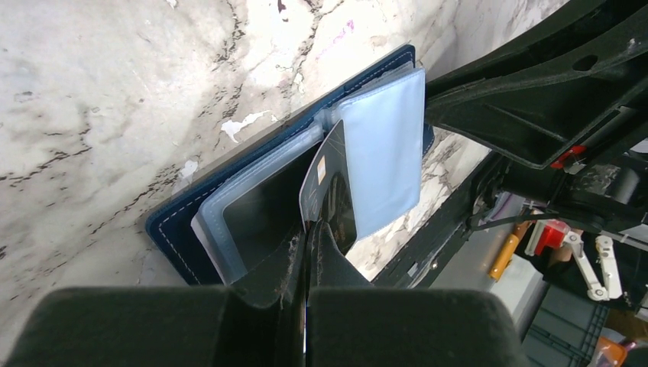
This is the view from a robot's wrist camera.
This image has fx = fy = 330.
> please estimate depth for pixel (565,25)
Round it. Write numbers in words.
seventeen centimetres
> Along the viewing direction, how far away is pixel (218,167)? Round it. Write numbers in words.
twelve centimetres
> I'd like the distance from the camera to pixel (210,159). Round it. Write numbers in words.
twelve centimetres
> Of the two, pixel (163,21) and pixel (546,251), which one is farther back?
pixel (546,251)
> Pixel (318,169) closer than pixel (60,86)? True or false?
false
